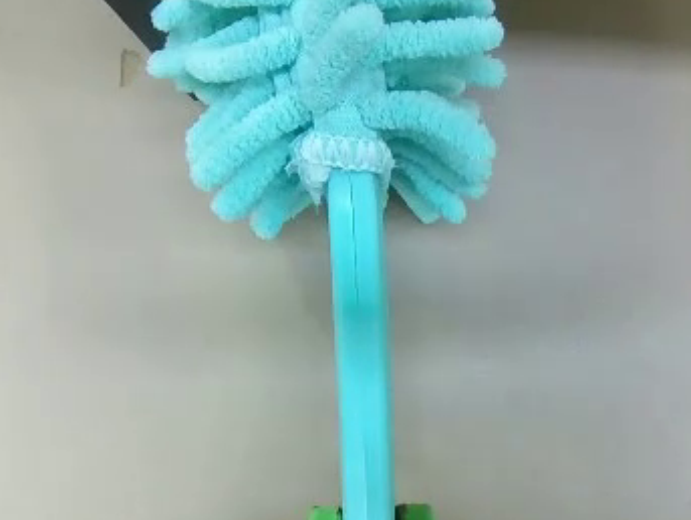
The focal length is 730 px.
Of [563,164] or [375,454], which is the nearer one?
[375,454]

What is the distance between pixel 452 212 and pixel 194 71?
0.058 m

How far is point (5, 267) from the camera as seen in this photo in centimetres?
21.8

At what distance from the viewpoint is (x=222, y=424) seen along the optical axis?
0.207 m

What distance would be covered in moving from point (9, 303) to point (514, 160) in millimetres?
164

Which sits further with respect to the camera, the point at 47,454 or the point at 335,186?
the point at 47,454

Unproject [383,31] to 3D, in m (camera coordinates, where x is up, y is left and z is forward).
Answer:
(0.040, -0.007, 0.124)

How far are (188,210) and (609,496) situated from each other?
5.98 inches

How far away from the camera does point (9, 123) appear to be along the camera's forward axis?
224 mm

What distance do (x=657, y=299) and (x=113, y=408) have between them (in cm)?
16.7

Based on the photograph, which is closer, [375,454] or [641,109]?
[375,454]

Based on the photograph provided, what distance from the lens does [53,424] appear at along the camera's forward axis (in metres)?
0.212

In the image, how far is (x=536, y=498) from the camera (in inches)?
7.78

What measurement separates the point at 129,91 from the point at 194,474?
12.1 centimetres

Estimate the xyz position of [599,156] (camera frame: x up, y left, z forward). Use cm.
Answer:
(3.2, -7.6, 20.7)

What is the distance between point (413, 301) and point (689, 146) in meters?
0.099

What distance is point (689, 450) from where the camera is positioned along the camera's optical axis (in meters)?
0.195

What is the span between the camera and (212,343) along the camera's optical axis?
210 mm

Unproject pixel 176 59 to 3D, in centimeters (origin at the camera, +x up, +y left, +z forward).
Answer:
(3.9, 3.2, 13.4)

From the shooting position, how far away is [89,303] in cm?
21.5

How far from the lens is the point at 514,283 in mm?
205
